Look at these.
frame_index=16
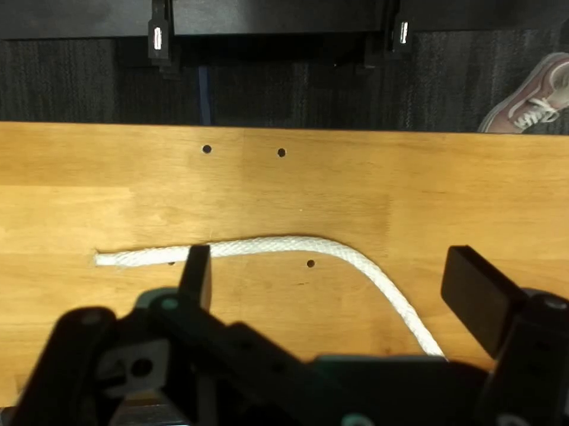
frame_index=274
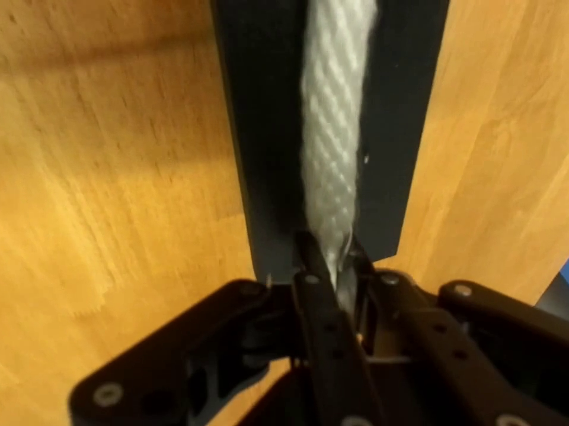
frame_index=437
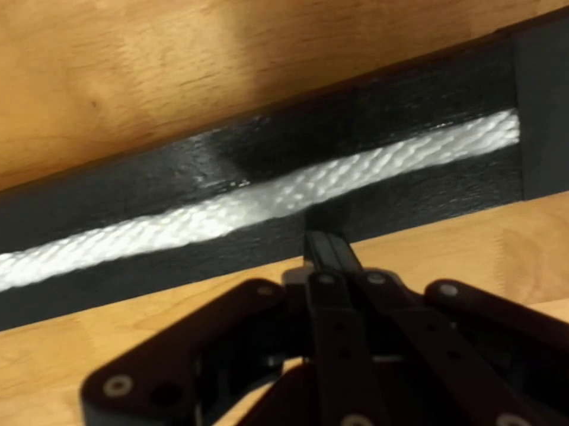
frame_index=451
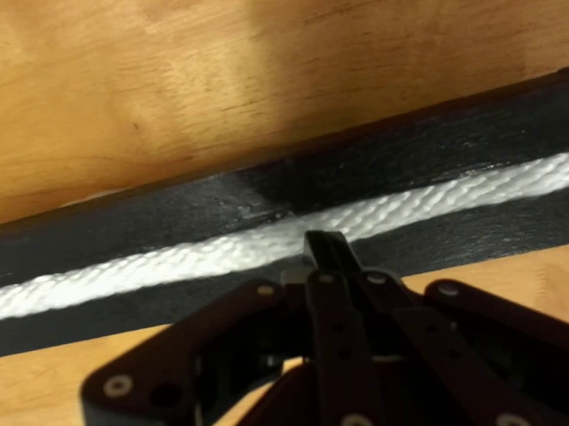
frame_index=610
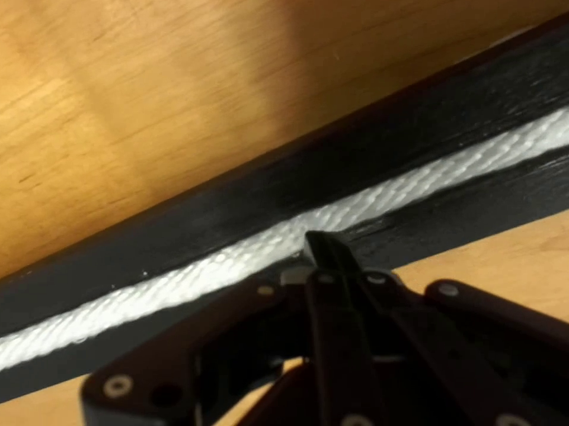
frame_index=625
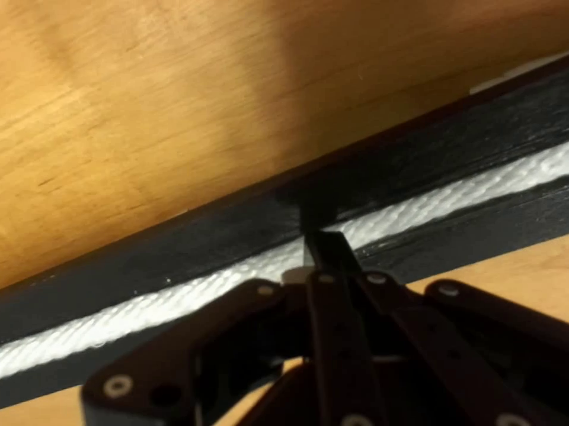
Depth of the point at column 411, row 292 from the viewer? 0.131m
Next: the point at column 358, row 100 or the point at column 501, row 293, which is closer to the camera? the point at column 358, row 100
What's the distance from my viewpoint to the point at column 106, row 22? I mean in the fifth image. 0.201m
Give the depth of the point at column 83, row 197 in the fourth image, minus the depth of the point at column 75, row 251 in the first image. -0.228m
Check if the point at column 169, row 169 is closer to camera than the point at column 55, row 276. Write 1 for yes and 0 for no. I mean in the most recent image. 0
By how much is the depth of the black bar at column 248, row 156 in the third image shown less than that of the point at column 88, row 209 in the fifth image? 0.073m
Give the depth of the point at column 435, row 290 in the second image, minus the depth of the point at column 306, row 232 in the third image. 0.196m
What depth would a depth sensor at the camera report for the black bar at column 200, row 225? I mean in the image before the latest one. 0.185m
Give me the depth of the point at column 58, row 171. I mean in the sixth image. 0.242m
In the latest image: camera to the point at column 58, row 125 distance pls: 0.230m
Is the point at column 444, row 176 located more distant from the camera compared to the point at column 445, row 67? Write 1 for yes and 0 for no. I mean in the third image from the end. 0
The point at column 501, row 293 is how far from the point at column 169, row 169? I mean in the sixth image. 0.209m
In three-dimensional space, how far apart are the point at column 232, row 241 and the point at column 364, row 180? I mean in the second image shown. 0.114m
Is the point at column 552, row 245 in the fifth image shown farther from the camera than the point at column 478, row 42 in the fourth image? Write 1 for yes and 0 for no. 1
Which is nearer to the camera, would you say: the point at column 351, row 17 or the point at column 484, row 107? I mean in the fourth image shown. the point at column 484, row 107
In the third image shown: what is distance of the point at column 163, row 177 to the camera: 0.179m
